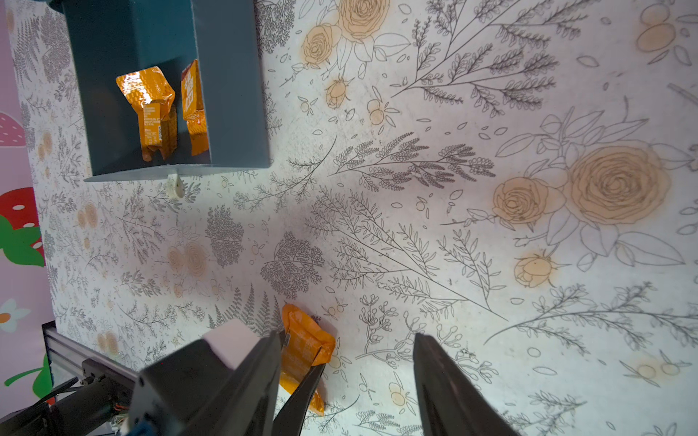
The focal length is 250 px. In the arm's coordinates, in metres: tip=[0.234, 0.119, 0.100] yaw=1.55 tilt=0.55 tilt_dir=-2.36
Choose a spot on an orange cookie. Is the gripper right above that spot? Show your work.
Orange cookie: at (306, 339)
Where the gripper would land: (397, 274)
Gap right in the picture ~ -0.070 m
Gap up in the picture ~ -0.055 m
Picture right, in the arm's axes = (cos(yaw), sin(yaw)) = (cos(1.55), sin(1.55)) = (0.021, 1.000)
Picture up, in the arm's axes = (-sin(yaw), cos(yaw)) = (-1.000, 0.021)
Move = gap right * picture right + gap up * picture up = -0.070 * (0.021, 1.000) + (-0.055) * (-1.000, 0.021) = (0.054, -0.071) m
Target = tip + move = (0.234, 0.119) + (0.054, -0.071) = (0.288, 0.048) m
Distance to move = sqrt(0.054**2 + (-0.071)**2) = 0.089 m
Lined up (within 0.02 m)? 0.089 >= 0.02, so no
